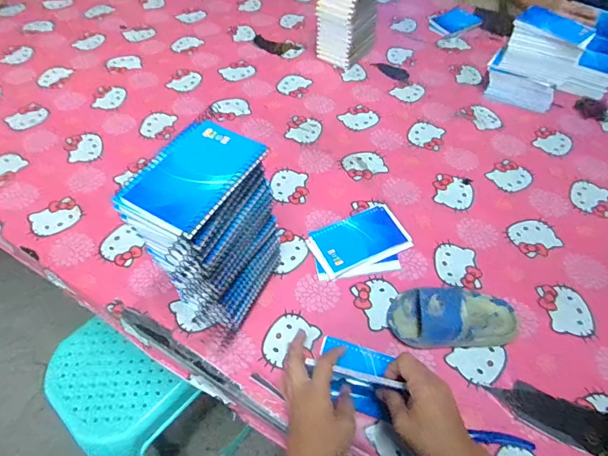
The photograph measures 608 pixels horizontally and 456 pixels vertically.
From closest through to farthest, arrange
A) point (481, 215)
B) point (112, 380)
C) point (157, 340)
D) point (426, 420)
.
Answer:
1. point (426, 420)
2. point (157, 340)
3. point (481, 215)
4. point (112, 380)

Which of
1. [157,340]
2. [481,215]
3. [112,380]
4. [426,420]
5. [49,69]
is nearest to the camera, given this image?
[426,420]

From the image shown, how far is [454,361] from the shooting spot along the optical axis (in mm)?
544

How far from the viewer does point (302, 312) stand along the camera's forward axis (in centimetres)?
58.8

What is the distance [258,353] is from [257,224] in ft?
0.617

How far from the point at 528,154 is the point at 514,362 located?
439mm

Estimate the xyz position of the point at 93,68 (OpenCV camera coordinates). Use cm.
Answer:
(-50.4, -38.3, 95.5)

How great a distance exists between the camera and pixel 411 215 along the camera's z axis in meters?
0.686

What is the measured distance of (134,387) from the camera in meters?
0.776

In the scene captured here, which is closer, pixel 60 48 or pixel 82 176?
pixel 82 176

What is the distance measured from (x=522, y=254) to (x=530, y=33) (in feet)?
1.458

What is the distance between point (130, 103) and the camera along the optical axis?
87.7 centimetres

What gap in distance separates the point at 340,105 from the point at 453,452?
696mm

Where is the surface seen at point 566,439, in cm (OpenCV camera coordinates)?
(32.3, 26.0, 49.1)

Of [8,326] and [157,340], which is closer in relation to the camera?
[157,340]

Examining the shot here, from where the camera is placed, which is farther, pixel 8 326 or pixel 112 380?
pixel 8 326

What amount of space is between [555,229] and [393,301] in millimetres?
329

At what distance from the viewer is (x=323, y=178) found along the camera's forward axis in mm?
748

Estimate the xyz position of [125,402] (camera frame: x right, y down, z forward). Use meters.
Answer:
(-0.339, 0.332, 0.764)

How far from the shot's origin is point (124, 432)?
0.756 meters

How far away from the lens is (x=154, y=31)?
106.1 cm

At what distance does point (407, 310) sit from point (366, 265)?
0.293 feet

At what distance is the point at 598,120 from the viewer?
0.859 m
